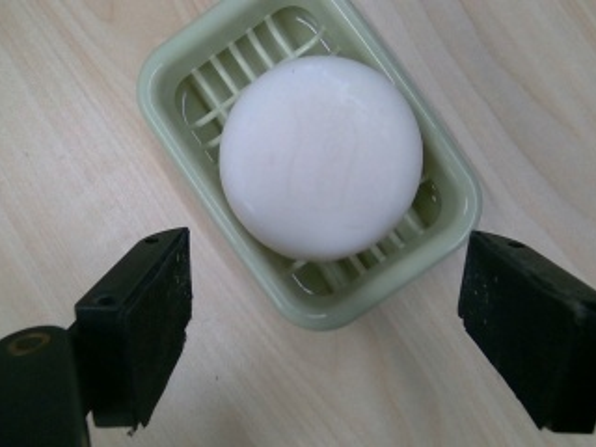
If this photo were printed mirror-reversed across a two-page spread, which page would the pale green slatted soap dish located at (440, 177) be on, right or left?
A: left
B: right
A
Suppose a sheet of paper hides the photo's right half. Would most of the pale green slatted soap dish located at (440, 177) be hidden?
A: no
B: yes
B
